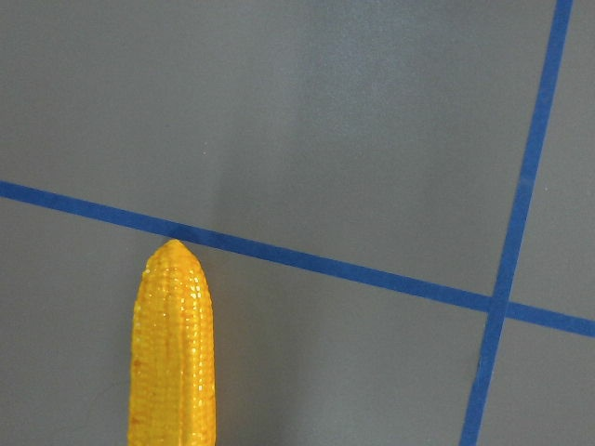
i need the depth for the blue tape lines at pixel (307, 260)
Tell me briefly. I'd say 26.6 cm.
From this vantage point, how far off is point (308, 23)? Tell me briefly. Depth: 27.0 cm.
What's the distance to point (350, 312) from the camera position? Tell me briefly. It's about 26.5 cm away.
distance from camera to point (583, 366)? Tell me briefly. That's 26.1 cm.
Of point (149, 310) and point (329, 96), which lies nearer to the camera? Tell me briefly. Point (149, 310) is in front.
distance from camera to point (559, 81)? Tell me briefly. Estimated at 26.5 cm.
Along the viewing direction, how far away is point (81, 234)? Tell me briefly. Approximately 27.1 cm.
